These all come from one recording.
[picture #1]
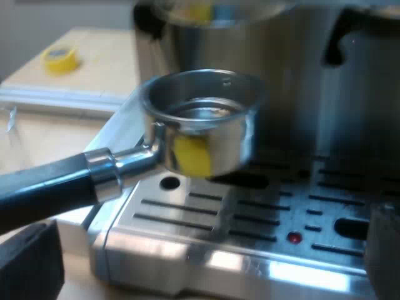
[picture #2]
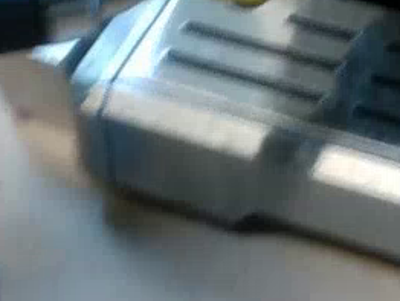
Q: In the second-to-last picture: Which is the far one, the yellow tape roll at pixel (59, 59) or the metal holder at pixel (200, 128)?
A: The yellow tape roll, I'd say.
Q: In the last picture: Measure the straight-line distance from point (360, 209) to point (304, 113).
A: 4.0 centimeters
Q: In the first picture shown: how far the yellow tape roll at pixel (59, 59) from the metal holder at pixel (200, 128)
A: approx 52.5 centimeters
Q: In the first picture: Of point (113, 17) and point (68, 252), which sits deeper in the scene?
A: Point (113, 17) lies farther out.
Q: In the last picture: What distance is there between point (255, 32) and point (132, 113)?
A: approx 5.7 centimeters
